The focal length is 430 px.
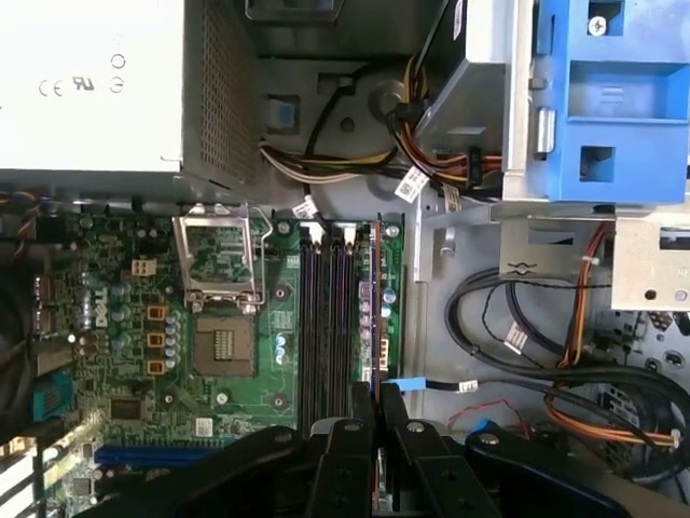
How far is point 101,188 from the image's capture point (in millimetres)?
204

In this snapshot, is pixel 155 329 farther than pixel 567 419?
Yes

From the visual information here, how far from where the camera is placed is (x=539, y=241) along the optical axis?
0.792 feet

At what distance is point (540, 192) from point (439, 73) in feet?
0.250

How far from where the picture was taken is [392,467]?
117 mm

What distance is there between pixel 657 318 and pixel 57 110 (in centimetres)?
31.6

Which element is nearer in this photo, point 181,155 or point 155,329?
point 181,155

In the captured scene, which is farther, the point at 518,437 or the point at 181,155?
the point at 181,155

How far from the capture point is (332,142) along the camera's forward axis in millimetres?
289

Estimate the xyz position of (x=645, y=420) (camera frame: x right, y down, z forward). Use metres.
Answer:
(0.178, 0.093, 0.251)

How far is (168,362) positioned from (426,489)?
24.0 cm

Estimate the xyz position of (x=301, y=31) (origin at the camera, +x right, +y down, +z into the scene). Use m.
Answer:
(-0.026, -0.137, 0.249)

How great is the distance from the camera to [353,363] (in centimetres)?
28.4

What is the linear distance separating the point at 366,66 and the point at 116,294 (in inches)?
8.79

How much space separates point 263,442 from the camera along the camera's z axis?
103mm

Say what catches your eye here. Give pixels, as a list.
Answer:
- ram [375,314]

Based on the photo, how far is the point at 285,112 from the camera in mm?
287

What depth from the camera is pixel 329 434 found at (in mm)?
115
